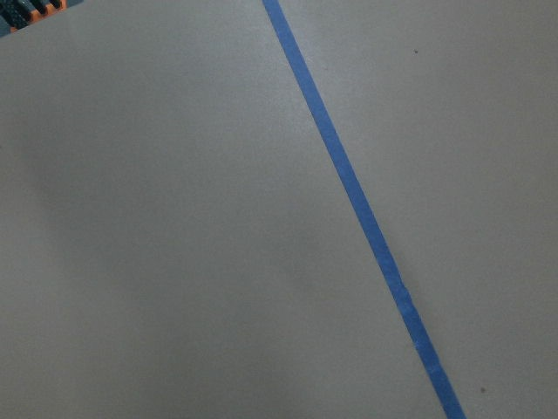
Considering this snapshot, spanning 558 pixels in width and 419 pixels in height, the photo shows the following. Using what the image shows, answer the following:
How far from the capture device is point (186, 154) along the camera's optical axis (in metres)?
0.273

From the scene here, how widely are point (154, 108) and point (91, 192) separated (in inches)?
2.81

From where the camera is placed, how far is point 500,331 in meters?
0.242

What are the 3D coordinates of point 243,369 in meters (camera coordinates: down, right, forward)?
(0.100, -0.023, 0.249)

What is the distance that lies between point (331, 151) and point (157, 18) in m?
0.158

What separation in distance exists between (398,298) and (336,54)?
166mm

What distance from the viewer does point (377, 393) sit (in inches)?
9.52

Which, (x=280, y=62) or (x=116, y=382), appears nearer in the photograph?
(x=116, y=382)

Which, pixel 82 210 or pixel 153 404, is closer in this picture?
pixel 153 404

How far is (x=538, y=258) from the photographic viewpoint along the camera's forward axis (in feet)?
0.807

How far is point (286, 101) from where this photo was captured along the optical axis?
27.3 centimetres

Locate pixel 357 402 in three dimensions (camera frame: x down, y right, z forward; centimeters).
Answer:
(11.7, 4.7, 24.2)

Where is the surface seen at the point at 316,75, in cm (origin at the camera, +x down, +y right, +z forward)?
(-9.0, 2.5, 27.4)

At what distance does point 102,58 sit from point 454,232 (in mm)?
268

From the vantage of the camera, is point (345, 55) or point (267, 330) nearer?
point (267, 330)

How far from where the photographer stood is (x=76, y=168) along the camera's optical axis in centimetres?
27.7

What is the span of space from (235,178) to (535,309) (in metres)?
0.202

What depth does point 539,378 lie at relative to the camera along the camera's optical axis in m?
0.236

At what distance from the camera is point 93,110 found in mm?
282

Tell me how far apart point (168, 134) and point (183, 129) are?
0.035 feet

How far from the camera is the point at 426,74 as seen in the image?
0.268 m
